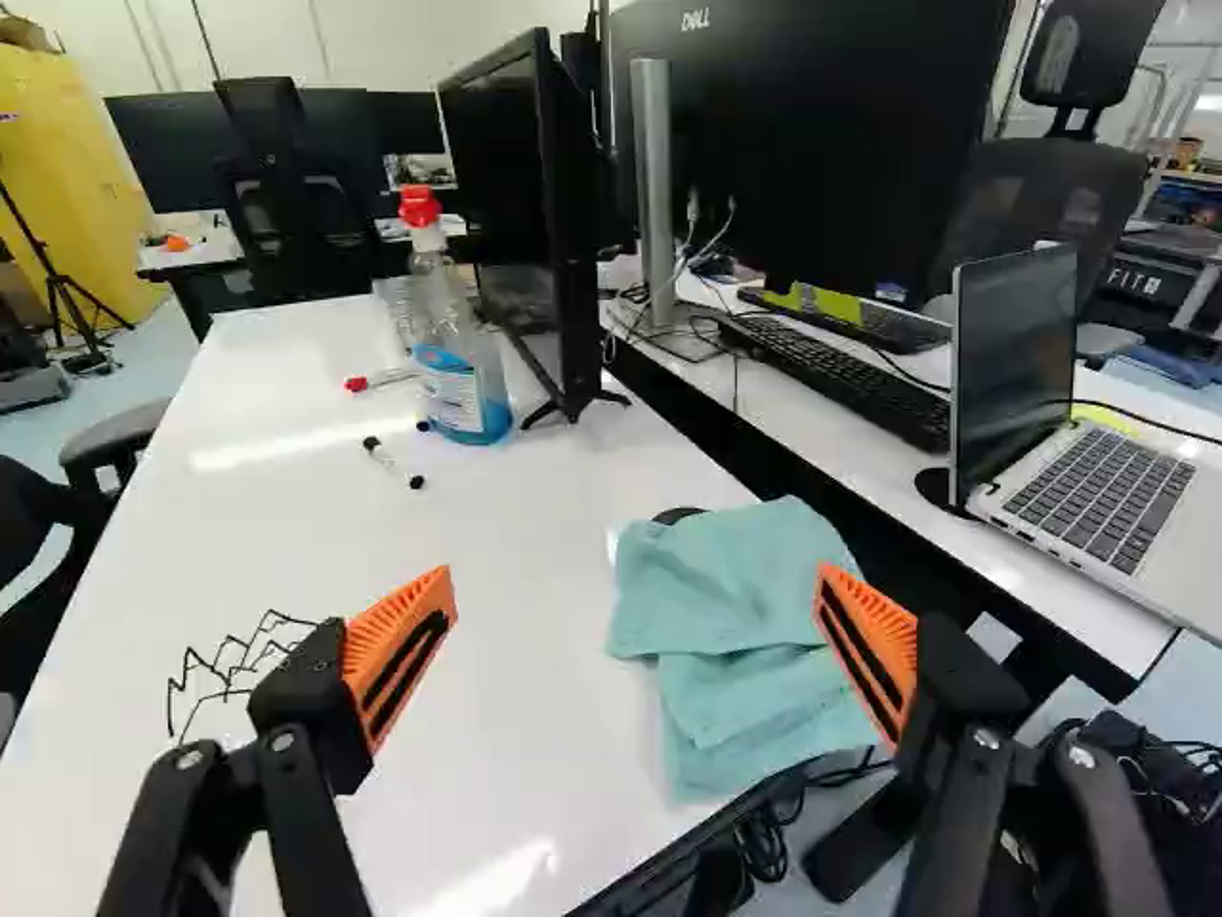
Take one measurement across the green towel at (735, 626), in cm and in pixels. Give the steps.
True size ≈ 19.6 cm
Endpoints: (717, 513), (760, 779)
Size in the image = √((760 - 717)² + (779 - 513)²) = 269 px
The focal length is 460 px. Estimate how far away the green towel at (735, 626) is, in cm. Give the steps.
Distance from the camera = focal length × true size / size in the image = 460 × 19.6 / 269 = 33.5 cm
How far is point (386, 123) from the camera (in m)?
2.943
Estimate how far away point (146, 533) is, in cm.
43.3
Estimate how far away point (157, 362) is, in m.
2.679
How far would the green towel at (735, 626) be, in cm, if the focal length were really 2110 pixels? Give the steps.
Distance from the camera = focal length × true size / size in the image = 2110 × 19.6 / 269 = 153.7 cm
